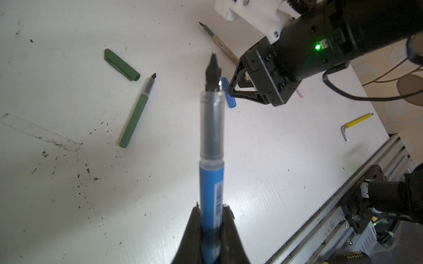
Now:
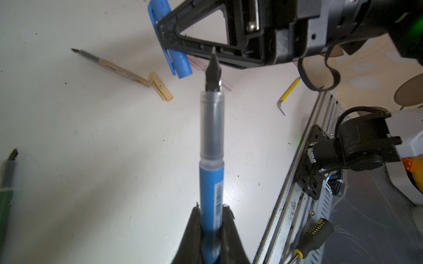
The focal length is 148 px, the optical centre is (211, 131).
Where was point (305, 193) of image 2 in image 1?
[346, 221]
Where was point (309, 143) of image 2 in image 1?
[365, 178]
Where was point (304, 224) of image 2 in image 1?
[338, 247]
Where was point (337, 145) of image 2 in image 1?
[402, 189]
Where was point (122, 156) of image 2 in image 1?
hidden
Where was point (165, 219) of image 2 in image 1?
[225, 170]
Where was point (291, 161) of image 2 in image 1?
[340, 185]
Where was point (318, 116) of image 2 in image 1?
[382, 159]
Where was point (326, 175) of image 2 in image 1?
[375, 220]
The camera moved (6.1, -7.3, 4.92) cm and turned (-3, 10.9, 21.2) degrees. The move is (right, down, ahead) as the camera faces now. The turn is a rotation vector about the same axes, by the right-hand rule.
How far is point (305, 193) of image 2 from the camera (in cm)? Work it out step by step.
In image 1: (346, 221)
Lens distortion: small, but non-square pixels can throw off triangulation
Estimated depth ≈ 33.2 cm
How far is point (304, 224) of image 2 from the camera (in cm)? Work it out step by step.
In image 1: (338, 247)
Lens distortion: small, but non-square pixels can throw off triangulation
Estimated depth ≈ 30.1 cm
